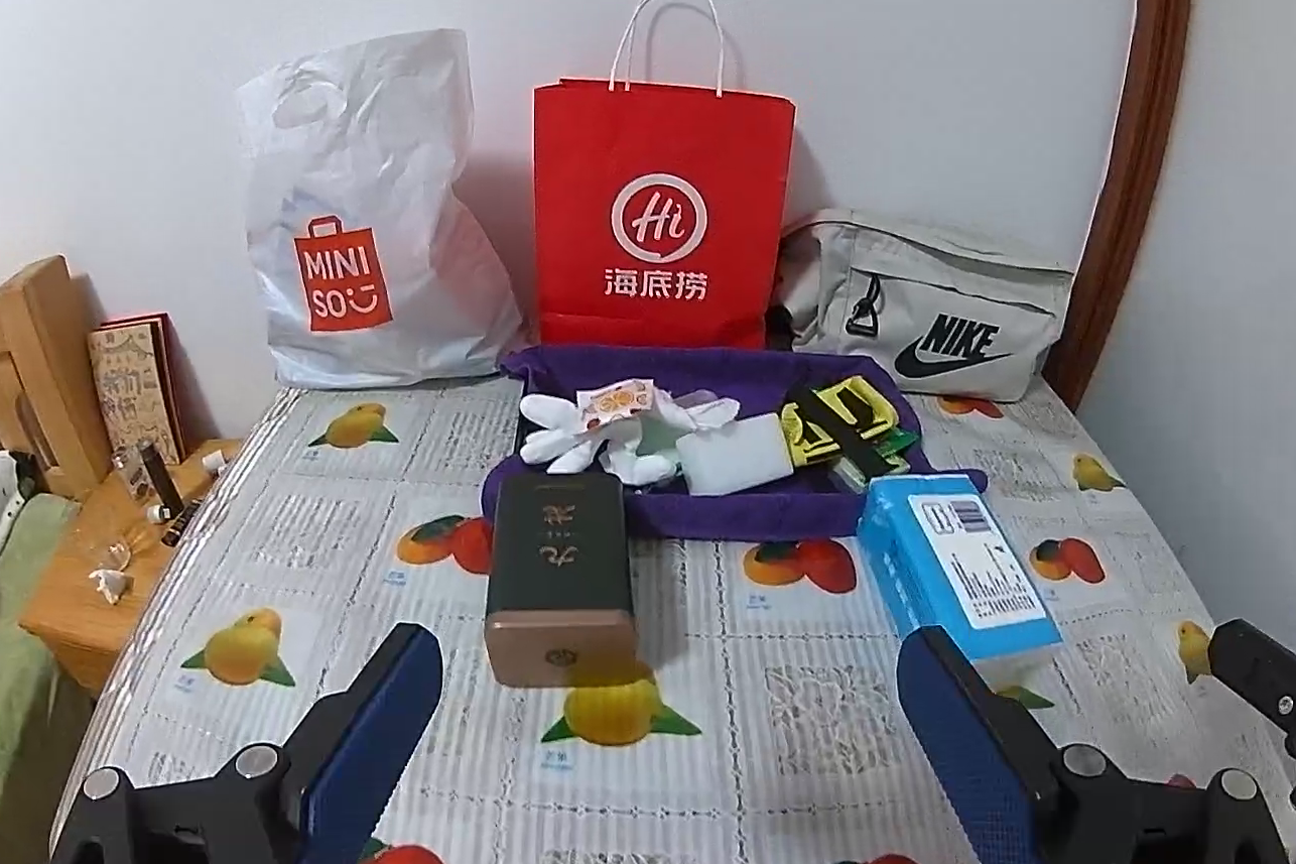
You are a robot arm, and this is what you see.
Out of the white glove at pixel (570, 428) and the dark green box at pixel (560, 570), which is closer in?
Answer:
The dark green box is closer.
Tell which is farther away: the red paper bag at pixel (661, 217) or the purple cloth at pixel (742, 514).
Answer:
The red paper bag lies farther out.
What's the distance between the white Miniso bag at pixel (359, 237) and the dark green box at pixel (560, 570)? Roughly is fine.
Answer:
Straight line: 32 centimetres.
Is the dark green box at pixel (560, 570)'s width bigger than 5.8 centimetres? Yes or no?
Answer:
Yes.
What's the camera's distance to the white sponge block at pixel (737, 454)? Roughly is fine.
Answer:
Roughly 46 centimetres from the viewpoint.
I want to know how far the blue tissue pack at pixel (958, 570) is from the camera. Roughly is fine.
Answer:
It's roughly 36 centimetres from the lens.
